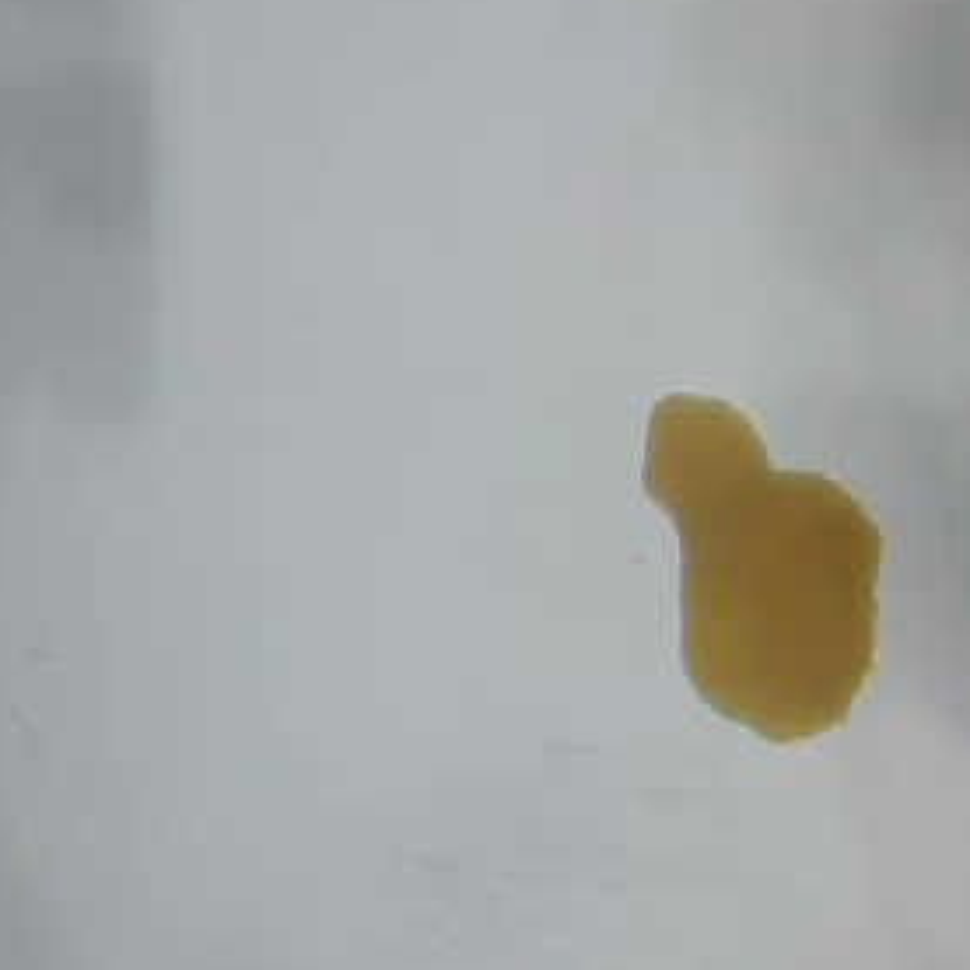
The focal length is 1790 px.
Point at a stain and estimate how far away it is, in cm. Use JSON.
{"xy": [782, 551], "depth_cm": 36.3}
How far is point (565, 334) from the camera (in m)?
0.397
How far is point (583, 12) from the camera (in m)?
0.384
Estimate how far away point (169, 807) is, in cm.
52.5
